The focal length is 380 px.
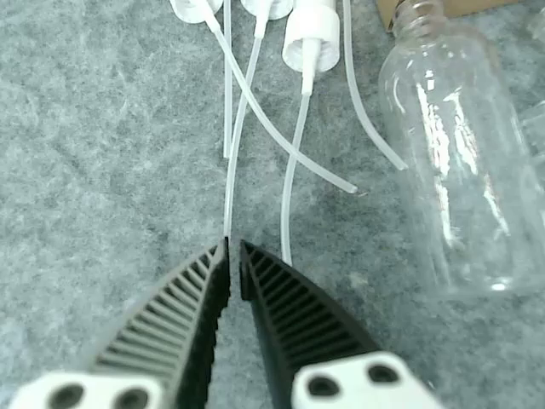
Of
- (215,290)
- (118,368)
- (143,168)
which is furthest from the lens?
(143,168)

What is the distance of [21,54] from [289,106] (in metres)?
0.121

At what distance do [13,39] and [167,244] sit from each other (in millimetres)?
119

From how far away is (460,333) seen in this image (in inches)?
5.27

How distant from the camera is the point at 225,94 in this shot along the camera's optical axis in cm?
15.7

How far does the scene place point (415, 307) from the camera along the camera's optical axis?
5.38 inches

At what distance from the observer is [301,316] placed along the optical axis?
97 millimetres

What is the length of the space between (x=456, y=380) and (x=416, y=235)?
5.0 centimetres

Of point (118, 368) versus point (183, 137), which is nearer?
point (118, 368)

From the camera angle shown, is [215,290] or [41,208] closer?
[215,290]

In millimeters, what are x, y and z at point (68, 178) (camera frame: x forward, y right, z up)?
(155, -82, 12)

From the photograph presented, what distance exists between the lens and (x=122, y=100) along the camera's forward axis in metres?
0.160

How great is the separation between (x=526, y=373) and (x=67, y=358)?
0.162 meters

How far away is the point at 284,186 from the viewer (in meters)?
0.148

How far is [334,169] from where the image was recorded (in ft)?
0.485

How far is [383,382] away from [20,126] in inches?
6.61

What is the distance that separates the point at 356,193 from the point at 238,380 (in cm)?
8.0

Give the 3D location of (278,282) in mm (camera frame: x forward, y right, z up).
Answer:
(113, 2, -22)

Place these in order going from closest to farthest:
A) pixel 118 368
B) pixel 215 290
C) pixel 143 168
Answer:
pixel 118 368
pixel 215 290
pixel 143 168

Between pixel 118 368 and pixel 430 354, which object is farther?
pixel 430 354

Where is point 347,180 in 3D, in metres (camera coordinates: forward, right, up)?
(0.147, 0.029, 0.011)

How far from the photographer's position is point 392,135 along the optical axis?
14.4 cm

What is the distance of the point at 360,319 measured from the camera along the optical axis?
138 millimetres
